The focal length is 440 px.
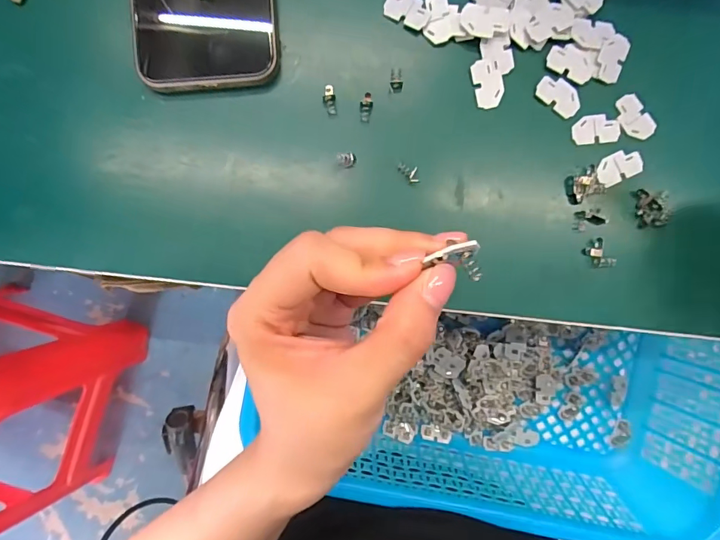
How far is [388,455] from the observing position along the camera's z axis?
353 mm

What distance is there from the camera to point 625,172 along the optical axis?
0.252 m

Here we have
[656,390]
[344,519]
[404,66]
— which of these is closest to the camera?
[404,66]

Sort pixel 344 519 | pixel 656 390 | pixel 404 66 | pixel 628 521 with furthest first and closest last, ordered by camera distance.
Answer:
pixel 656 390, pixel 628 521, pixel 344 519, pixel 404 66

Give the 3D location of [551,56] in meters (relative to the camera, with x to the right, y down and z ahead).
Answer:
(0.107, -0.120, 0.251)

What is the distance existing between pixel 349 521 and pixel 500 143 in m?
0.257

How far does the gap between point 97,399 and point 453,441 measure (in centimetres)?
73.2

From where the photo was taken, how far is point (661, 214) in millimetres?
252

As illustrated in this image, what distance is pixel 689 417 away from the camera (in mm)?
353

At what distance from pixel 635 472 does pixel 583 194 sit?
0.882 feet

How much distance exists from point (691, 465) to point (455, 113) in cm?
32.3

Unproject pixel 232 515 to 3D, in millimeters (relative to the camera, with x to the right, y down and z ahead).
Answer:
(-59, 113, 201)

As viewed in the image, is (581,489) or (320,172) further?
(581,489)

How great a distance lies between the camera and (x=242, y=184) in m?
0.249

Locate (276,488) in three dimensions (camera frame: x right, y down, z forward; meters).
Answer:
(-0.036, 0.094, 0.188)

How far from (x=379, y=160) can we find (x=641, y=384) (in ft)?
1.029

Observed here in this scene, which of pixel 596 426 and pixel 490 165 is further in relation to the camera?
pixel 596 426

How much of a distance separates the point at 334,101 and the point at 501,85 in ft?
0.310

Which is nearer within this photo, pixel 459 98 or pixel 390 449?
pixel 459 98

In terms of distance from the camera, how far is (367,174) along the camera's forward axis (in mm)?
255

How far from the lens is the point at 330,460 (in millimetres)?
174

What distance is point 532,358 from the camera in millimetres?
382

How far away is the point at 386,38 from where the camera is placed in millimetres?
250
